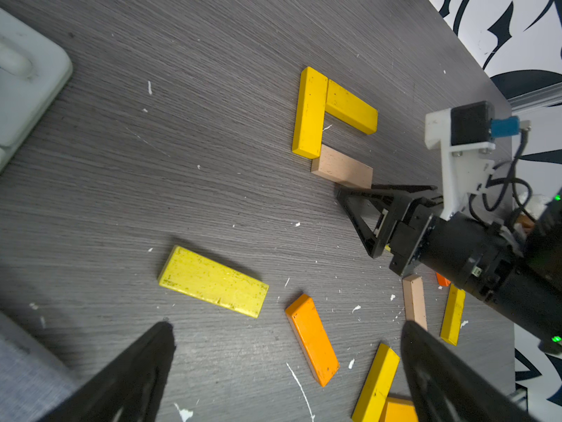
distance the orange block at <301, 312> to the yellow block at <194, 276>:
112 millimetres
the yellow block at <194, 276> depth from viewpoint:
182 millimetres
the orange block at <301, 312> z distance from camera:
231 millimetres
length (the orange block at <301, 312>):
89 millimetres
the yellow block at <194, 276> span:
88 millimetres
